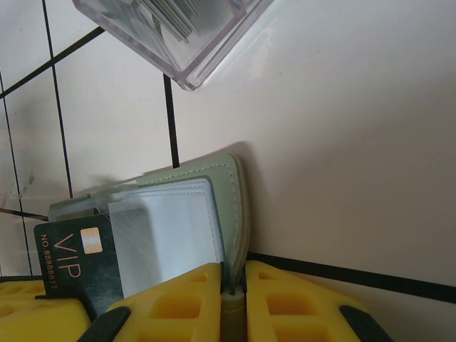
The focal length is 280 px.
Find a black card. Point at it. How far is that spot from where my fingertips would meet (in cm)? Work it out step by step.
Where the fingertips would meet: pixel (234, 277), depth ≈ 9.3 cm
Black card: pixel (76, 249), depth ≈ 12.5 cm
Forward = object depth − fingertip depth = 12.5 − 9.3 = 3.2 cm
Right of the fingertips ≈ -7.0 cm
Down from the fingertips ≈ -0.1 cm
Straight-line distance = √(forward² + right² + down²) = √(3.2² + (-7.0)² + (-0.1)²) = 7.7 cm
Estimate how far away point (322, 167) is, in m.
0.076
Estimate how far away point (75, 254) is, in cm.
12.6
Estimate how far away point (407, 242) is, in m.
0.066
